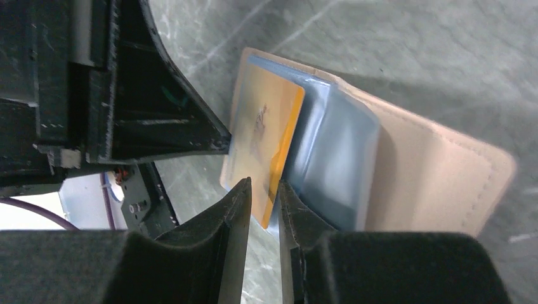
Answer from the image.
[request] How far is it from the fingertips to the blue sleeve near x=336, y=158? Roughly is fine.
[reply] ~42 mm
[request] Distance from the jaw tips to the orange card near x=266, y=126 along the approach axis? Roughly is fine.
[reply] ~34 mm
